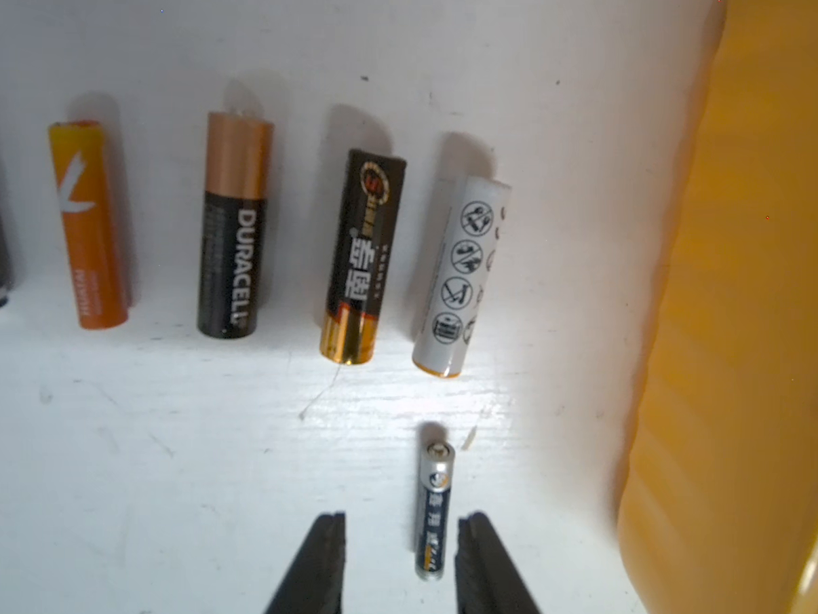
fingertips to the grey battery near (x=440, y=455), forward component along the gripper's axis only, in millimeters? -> The along-axis distance from the fingertips to the grey battery near (x=440, y=455) works out to 34 mm.
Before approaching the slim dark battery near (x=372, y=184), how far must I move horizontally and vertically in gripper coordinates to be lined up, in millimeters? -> The in-plane displacement from the gripper axis to the slim dark battery near (x=372, y=184) amounts to 7 mm left and 59 mm up.
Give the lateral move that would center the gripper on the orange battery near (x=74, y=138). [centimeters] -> To line the gripper up with the orange battery near (x=74, y=138), it needs to move 7 cm left.
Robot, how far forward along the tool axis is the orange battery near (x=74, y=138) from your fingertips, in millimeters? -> Only counting the approach direction, the orange battery near (x=74, y=138) is forward of the fingertip plane by 34 mm.
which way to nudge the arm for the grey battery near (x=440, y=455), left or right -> The side of the gripper that the grey battery near (x=440, y=455) is on is the right.
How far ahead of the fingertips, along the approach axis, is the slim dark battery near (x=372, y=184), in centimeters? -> The fingertips would draw even with the slim dark battery near (x=372, y=184) after a forward move of 4 cm.
